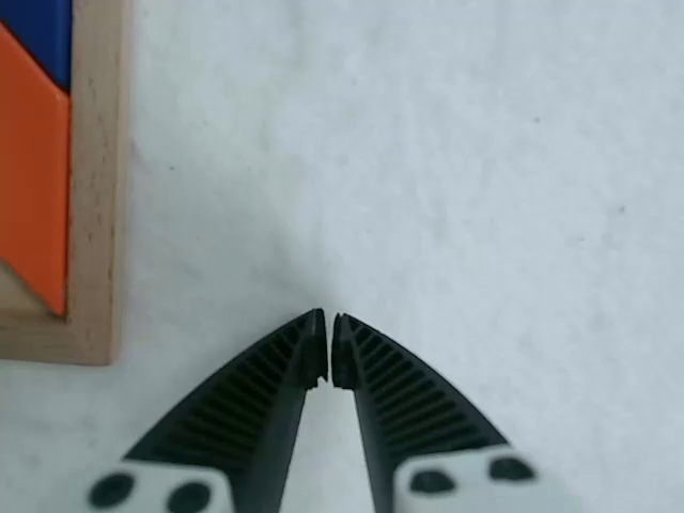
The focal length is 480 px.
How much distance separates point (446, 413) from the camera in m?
0.092

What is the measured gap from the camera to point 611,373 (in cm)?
14.1

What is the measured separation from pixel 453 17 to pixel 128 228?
9.7cm

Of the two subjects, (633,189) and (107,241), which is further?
(633,189)

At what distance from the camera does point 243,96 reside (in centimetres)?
11.9

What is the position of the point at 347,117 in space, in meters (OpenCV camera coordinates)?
(-0.002, -0.036, 0.122)

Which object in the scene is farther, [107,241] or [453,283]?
[453,283]

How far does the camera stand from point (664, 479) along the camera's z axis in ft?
0.488

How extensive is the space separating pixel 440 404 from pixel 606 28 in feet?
0.347

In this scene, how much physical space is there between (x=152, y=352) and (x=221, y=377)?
3.5 cm

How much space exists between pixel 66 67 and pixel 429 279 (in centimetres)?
9.9

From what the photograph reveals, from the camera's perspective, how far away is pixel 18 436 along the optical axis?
0.126m

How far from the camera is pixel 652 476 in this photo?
14.8 centimetres

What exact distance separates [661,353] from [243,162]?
0.130 m

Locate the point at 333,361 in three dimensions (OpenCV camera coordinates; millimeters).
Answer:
(-5, 25, 116)

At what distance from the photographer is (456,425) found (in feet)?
0.294

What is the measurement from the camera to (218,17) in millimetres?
115

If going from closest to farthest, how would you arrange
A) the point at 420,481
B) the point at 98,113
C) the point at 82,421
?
the point at 420,481 < the point at 98,113 < the point at 82,421

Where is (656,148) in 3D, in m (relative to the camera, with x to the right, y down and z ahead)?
(0.082, -0.030, 0.132)

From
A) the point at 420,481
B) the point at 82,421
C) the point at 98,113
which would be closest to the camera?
the point at 420,481

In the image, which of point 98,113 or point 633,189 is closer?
point 98,113

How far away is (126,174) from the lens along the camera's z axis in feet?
0.380

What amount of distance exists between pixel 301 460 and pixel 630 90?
0.135m
